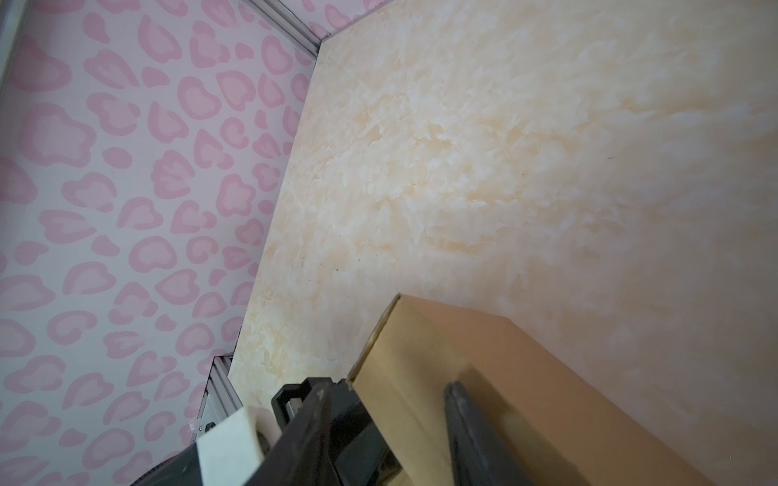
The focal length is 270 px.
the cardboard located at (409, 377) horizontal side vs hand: right
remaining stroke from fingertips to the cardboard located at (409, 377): 1.5 cm
